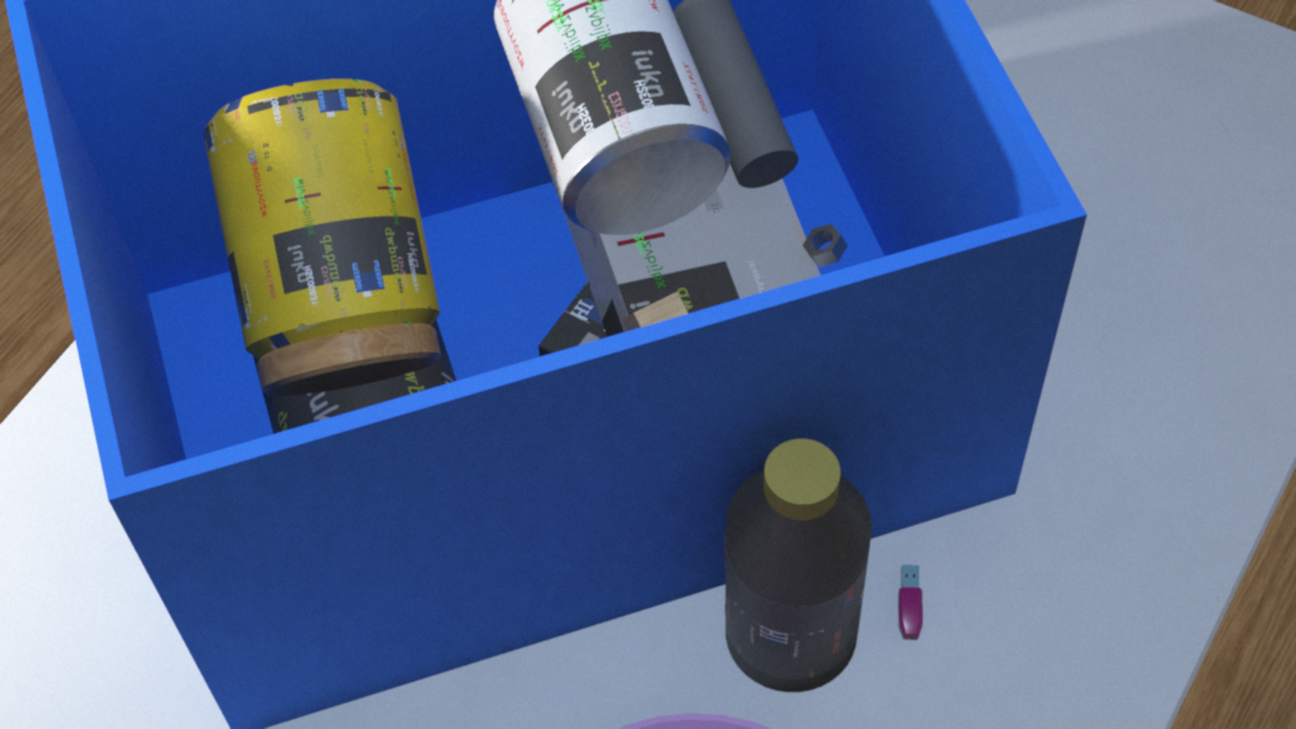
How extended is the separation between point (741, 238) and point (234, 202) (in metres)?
0.223

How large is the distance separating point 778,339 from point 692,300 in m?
0.111

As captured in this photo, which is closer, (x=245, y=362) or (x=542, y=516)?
(x=542, y=516)

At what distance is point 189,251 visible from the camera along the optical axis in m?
1.005

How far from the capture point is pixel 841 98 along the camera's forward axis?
101.6 cm

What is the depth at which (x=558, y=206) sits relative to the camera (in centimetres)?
104.4

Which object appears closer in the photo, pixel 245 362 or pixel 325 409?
pixel 325 409

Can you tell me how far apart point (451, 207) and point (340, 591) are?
11.44 inches

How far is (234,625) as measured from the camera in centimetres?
80.8

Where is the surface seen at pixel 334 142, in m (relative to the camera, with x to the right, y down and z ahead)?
(-0.129, -0.091, 0.816)

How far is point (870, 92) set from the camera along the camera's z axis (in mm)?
963

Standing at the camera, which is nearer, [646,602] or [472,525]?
[472,525]

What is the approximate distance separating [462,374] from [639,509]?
0.184m

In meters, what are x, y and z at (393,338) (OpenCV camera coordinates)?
(-0.105, -0.011, 0.816)

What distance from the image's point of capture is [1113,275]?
1.013 metres

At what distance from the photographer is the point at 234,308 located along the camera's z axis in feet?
3.330

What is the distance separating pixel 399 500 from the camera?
30.31 inches
